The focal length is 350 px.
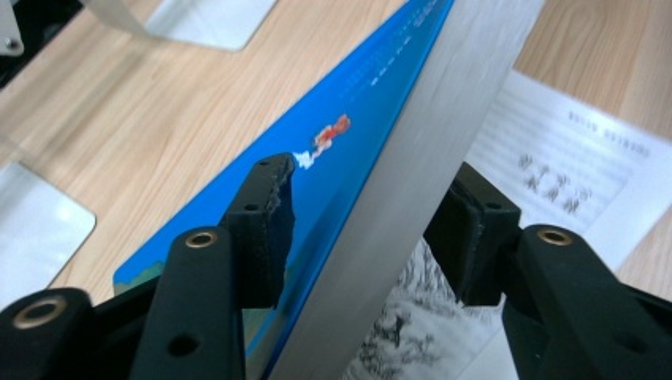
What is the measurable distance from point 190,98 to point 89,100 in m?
0.11

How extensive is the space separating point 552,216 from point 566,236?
0.12m

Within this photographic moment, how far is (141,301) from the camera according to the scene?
6.9 centimetres

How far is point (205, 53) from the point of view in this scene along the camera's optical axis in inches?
11.75

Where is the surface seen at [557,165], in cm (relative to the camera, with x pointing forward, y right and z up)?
(18.1, 11.7, 1.3)

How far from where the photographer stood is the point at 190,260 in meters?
0.07

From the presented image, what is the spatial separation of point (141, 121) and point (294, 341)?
26.5 cm

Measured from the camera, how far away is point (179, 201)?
23.2cm

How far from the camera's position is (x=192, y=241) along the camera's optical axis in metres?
0.07

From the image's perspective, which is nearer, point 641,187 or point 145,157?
point 641,187

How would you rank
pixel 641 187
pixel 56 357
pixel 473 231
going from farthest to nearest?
pixel 641 187 > pixel 473 231 > pixel 56 357

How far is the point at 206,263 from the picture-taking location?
0.07m

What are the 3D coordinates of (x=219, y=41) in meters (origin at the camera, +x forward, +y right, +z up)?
(0.298, -0.102, 0.129)

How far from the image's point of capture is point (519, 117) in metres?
0.20

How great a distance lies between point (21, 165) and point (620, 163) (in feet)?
1.40

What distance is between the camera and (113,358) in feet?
0.20

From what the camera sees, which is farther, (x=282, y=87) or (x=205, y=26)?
(x=205, y=26)
